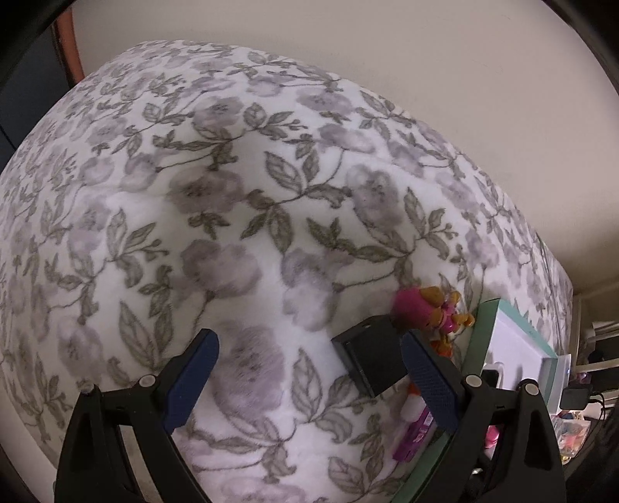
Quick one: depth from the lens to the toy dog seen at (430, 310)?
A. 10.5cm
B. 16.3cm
B.
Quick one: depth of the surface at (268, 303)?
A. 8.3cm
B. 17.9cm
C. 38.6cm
B.
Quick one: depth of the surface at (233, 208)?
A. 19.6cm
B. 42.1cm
A.
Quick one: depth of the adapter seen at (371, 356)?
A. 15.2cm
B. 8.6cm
A.
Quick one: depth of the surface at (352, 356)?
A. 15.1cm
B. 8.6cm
A.
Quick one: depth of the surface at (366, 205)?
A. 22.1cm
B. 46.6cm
A.
